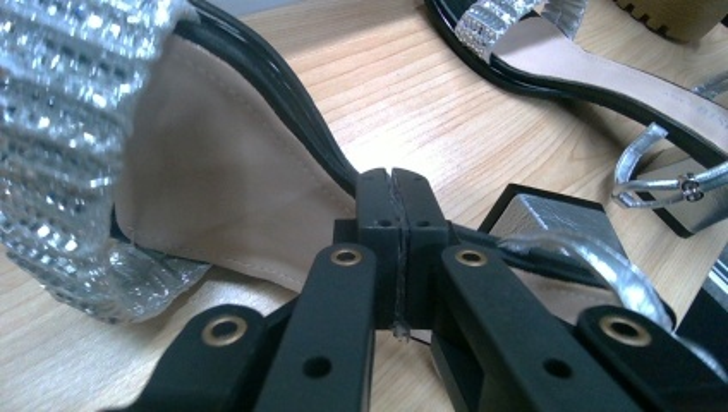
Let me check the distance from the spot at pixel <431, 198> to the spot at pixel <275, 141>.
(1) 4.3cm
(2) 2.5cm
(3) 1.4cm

1

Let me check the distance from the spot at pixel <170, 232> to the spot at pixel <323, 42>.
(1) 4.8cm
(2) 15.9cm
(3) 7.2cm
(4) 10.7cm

2

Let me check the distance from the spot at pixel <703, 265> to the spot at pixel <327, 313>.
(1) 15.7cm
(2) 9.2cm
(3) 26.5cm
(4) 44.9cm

3

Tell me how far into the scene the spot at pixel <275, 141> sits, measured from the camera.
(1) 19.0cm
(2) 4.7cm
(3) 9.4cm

3

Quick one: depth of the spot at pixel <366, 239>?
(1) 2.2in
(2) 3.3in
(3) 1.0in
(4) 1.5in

2

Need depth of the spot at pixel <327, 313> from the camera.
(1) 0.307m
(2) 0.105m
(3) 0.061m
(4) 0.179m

3

